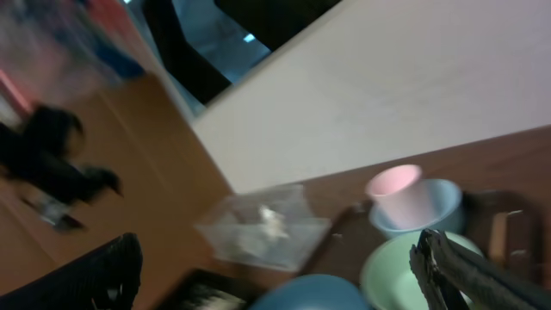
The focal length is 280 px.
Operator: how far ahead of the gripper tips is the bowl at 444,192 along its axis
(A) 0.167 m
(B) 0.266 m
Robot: B
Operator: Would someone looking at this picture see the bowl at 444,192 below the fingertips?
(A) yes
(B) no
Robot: B
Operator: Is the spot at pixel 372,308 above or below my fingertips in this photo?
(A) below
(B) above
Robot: A
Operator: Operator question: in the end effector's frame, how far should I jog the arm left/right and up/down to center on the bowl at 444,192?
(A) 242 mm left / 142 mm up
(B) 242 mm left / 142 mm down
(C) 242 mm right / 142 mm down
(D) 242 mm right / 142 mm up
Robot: C
